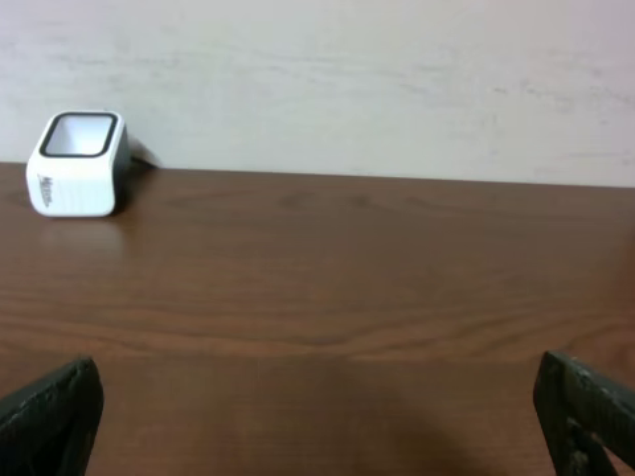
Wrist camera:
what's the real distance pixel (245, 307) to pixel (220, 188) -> 239 mm
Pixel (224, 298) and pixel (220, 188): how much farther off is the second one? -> 185 mm
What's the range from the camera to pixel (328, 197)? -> 551 mm
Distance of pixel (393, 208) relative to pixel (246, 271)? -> 222 mm
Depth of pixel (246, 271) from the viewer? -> 406 mm
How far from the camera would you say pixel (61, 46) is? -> 515 mm
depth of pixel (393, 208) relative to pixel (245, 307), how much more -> 177 mm
